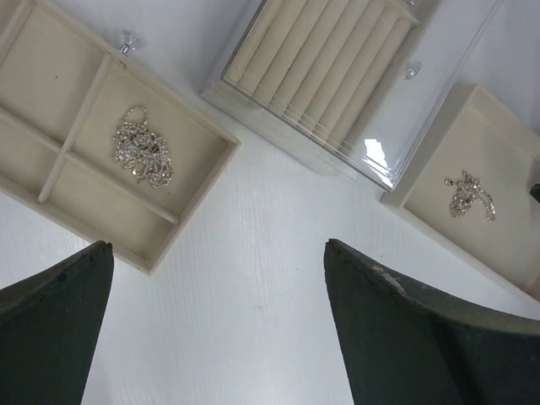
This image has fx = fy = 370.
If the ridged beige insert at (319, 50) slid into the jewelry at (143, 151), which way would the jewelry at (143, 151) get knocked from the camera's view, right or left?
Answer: Left
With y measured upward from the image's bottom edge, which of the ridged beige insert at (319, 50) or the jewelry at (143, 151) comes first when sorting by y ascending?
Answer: The jewelry
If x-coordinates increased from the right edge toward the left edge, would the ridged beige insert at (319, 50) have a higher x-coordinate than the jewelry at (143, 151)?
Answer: No
